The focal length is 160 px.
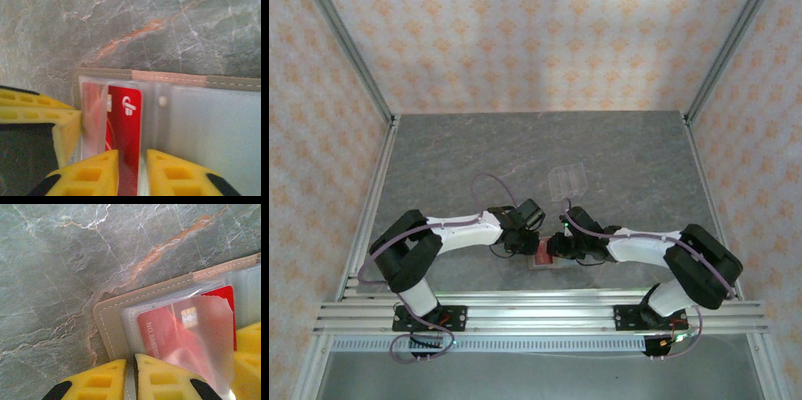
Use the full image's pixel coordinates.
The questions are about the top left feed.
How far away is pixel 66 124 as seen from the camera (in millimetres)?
97

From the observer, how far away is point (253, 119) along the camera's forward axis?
0.063m

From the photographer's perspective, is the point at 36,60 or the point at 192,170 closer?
the point at 192,170

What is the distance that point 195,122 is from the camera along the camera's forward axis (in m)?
0.077

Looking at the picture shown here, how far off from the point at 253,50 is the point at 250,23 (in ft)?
0.036

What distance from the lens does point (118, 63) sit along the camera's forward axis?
4.14 inches

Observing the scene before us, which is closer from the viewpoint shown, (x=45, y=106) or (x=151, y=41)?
(x=151, y=41)

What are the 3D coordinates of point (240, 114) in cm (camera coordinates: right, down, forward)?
(4.5, 0.7, 6.6)

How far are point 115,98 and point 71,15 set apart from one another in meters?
0.080

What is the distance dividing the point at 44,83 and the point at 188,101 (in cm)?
15.1

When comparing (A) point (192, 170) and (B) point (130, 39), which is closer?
(A) point (192, 170)

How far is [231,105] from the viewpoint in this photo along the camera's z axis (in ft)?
0.219

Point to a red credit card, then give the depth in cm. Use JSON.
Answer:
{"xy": [124, 122], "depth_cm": 9.5}

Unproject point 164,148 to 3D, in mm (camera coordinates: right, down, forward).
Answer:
(18, 29, 88)

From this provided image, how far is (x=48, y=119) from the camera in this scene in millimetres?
95

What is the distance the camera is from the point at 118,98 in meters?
0.096

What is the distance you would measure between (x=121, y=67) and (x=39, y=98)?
0.069m

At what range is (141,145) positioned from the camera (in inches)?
3.60
